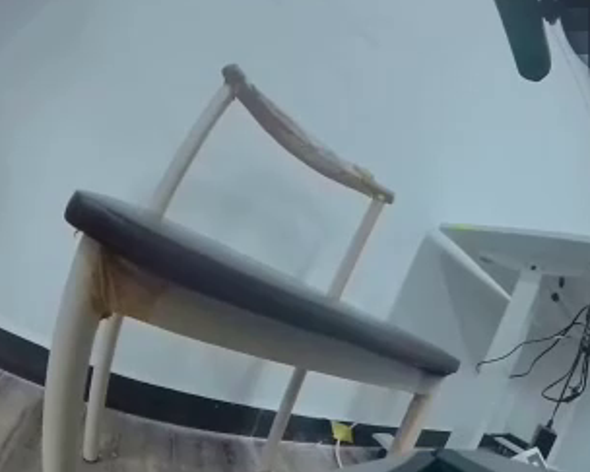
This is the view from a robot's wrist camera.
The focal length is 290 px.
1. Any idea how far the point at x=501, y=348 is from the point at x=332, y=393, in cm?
approx 48.7 cm
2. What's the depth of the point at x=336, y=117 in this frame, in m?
Depth: 0.754 m.
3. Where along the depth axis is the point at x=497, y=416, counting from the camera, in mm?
About 1048 mm from the camera.
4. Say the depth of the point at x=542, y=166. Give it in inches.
The camera is 40.5 in from the point at x=542, y=166.
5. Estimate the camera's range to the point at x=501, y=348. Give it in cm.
Its depth is about 54.2 cm.
